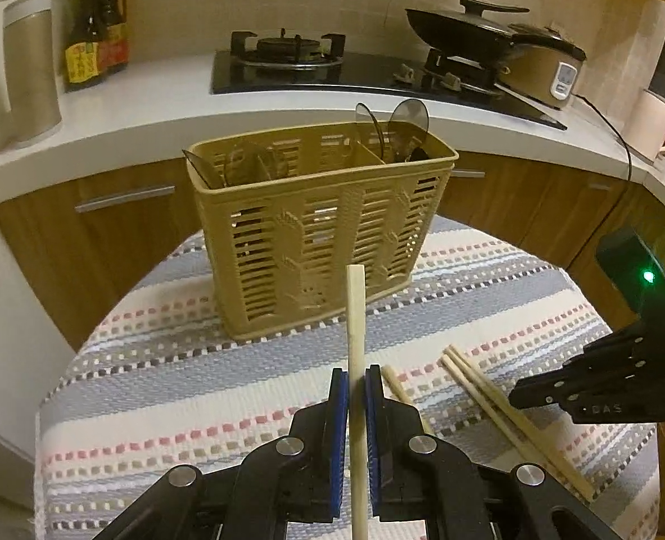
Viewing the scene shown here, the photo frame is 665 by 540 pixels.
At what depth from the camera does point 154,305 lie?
293 mm

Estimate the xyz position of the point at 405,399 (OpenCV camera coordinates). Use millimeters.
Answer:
(55, 98, 246)

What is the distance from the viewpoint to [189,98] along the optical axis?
0.387 meters

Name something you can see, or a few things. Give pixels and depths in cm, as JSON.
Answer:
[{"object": "striped tablecloth", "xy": [190, 371], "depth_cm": 25.3}, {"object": "basket", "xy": [323, 236], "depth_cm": 22.7}]

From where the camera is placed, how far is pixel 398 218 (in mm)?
249

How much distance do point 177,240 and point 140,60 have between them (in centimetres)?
61.6

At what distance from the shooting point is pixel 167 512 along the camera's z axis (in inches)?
1.99

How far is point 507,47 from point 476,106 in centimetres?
22.2

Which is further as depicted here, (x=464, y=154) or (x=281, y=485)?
(x=464, y=154)

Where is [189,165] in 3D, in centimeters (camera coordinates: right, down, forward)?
(-8.5, -6.2, 18.6)

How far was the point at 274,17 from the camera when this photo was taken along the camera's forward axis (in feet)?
2.372

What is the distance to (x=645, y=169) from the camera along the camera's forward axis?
0.629m

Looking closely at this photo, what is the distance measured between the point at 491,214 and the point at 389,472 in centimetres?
64.9

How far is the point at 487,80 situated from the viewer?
65.0 centimetres

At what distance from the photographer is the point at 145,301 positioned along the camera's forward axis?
294 millimetres

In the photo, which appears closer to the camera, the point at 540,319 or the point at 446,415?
the point at 446,415

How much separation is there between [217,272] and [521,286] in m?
0.319

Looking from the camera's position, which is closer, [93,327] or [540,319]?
[540,319]
